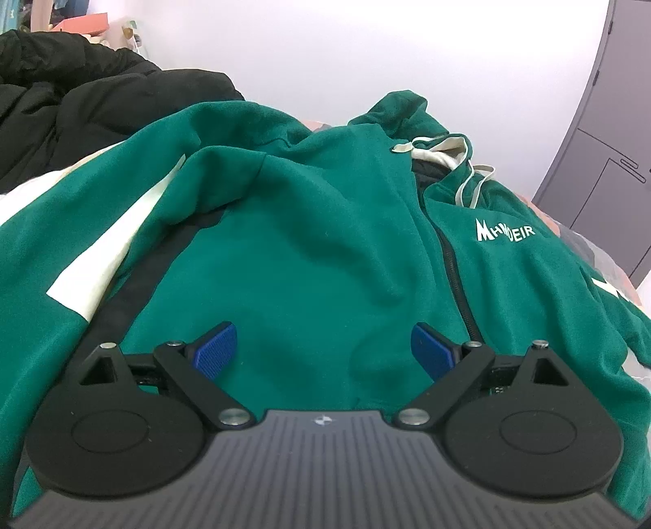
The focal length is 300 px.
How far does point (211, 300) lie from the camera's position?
19.2 centimetres

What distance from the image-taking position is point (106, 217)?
18.8 centimetres

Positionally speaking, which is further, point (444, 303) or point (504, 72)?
point (504, 72)

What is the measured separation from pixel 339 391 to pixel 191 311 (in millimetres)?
106

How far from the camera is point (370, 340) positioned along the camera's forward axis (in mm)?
201

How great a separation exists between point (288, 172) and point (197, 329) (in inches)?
6.16

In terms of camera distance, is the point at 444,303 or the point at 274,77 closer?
the point at 444,303

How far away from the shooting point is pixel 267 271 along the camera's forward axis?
0.228m

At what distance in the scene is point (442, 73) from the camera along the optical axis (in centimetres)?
119.2

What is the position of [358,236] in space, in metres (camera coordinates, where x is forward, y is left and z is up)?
(0.262, -0.025, 0.021)

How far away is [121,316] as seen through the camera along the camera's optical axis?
163 millimetres

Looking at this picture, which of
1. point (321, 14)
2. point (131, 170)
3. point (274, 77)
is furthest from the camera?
point (274, 77)

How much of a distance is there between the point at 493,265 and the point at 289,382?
0.246m

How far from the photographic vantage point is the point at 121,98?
0.323m

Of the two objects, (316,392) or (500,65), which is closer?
(316,392)

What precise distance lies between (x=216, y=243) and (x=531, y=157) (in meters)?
1.775

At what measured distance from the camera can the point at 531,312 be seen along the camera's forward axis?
0.263 metres

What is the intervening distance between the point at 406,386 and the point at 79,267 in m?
0.239

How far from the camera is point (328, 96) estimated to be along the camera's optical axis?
4.394ft

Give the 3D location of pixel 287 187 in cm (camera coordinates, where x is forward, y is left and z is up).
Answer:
(26.2, 3.8, 6.5)

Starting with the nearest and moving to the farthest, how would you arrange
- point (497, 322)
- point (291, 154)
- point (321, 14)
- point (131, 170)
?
point (131, 170), point (497, 322), point (291, 154), point (321, 14)

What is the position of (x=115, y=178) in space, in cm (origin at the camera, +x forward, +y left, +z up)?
(19.2, 17.1, 6.6)

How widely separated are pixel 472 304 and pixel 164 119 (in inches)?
13.33
